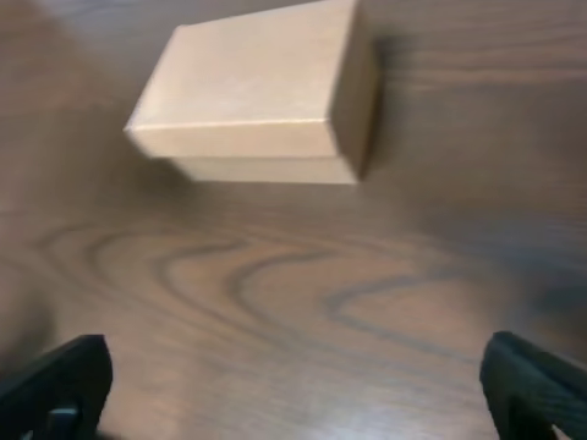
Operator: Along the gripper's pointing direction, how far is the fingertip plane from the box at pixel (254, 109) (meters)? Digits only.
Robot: 0.25
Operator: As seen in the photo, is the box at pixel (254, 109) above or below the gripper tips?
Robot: above
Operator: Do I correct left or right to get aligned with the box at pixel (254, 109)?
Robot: left
